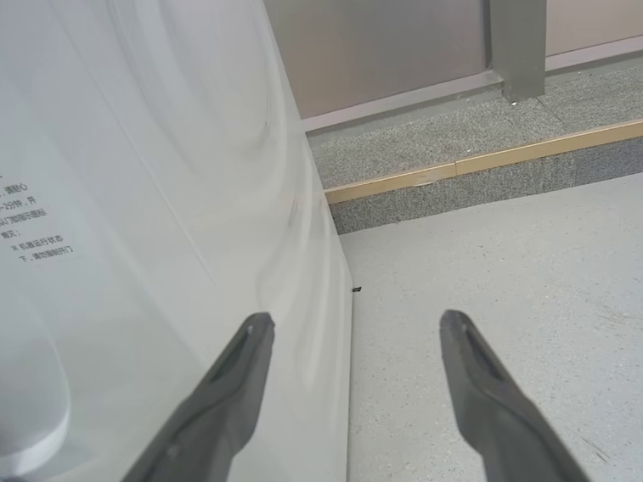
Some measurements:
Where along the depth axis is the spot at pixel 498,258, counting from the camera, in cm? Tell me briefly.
The depth at the spot at pixel 498,258 is 74.3 centimetres.
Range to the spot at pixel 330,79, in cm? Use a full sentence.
The spot at pixel 330,79 has a depth from the camera of 105.5 centimetres.
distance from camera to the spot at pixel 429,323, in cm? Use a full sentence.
The distance between the lens and the spot at pixel 429,323 is 67.1 centimetres.
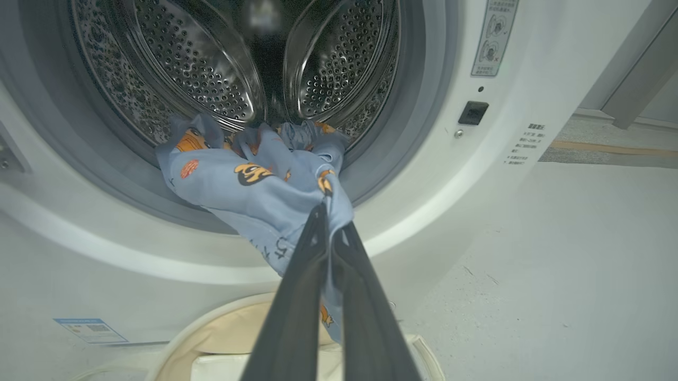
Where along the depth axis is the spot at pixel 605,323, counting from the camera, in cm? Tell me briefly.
The depth at the spot at pixel 605,323 is 61.1 centimetres.
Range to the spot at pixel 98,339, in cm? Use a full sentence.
The spot at pixel 98,339 has a depth from the camera of 43.5 centimetres.
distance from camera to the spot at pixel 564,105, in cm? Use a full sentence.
The distance between the lens and the spot at pixel 564,105 is 23.5 centimetres.
